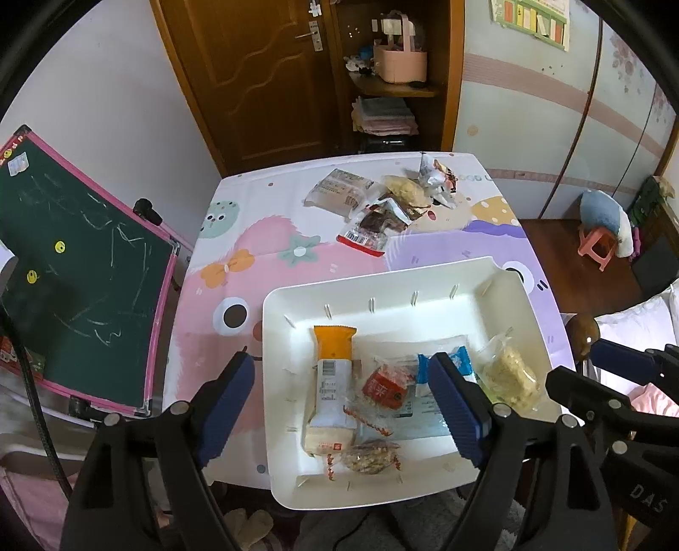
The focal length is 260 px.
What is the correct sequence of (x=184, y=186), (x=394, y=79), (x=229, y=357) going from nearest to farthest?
1. (x=229, y=357)
2. (x=394, y=79)
3. (x=184, y=186)

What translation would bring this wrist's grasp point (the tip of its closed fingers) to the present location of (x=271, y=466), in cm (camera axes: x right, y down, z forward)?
(-6.2, 13.4, 6.7)

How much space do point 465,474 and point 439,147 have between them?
40.90 inches

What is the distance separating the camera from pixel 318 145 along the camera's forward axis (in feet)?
4.824

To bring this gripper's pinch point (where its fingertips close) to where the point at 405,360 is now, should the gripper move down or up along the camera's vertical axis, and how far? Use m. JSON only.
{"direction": "down", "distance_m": 0.050}

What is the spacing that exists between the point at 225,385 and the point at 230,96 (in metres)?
1.610

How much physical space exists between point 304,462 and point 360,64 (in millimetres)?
1406

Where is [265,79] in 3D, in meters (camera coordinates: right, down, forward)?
(-0.390, -1.132, 1.041)

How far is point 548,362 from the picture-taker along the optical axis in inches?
8.20

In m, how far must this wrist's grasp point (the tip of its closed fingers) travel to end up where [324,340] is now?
0.187

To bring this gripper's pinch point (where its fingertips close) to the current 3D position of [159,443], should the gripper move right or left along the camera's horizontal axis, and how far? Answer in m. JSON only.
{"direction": "left", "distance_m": 0.052}

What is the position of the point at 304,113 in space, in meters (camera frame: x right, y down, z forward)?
(-0.191, -1.011, 1.263)

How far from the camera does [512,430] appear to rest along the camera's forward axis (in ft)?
0.189

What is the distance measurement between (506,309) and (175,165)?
143.9 centimetres

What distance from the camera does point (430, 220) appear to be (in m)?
0.434

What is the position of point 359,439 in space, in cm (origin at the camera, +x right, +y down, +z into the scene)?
(2.5, 17.5, 26.3)

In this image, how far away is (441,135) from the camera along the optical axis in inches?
32.12

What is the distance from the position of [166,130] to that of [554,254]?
2.197 m

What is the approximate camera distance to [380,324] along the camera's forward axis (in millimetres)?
347

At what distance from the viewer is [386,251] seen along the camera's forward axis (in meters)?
0.411

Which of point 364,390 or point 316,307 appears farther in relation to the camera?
point 316,307

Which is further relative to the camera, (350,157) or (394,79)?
(394,79)

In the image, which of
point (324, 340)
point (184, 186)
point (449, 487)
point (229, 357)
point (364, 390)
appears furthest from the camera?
point (184, 186)

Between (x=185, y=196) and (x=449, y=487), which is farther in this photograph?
(x=185, y=196)

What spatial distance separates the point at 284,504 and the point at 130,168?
1.179 m

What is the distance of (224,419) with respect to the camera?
0.080 m

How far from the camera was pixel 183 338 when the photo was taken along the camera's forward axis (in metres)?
0.374
